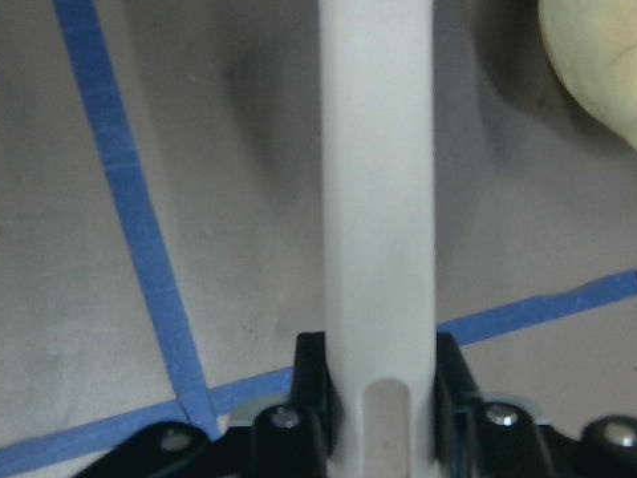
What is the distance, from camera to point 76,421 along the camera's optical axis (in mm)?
188

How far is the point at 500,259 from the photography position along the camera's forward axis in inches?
7.74

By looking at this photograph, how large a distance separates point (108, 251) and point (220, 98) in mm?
54

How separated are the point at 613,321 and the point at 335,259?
0.407 ft

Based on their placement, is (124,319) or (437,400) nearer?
(437,400)

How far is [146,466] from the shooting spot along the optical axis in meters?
0.099

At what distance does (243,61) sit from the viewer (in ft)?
0.556

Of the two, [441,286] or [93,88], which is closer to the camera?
[93,88]

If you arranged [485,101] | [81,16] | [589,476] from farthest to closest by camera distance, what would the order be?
1. [485,101]
2. [81,16]
3. [589,476]

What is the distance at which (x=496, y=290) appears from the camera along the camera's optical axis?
19.9 cm

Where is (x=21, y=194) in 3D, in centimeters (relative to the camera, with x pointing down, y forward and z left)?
(-1.2, 16.9, 8.0)

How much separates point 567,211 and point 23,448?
181 mm

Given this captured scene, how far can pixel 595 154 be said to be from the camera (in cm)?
19.2

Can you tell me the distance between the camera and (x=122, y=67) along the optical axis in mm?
165

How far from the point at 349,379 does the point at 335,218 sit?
0.035 meters

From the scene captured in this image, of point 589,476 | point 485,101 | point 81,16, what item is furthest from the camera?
point 485,101

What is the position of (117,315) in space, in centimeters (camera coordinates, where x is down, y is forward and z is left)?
(2.2, 18.2, 5.8)

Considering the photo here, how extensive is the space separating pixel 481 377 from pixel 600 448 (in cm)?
10.3

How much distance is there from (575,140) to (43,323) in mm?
168

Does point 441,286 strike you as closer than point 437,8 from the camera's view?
No

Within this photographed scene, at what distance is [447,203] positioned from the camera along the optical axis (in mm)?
189

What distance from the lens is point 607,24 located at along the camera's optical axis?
154 mm

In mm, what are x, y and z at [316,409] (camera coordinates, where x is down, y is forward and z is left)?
(34, 124, 0)
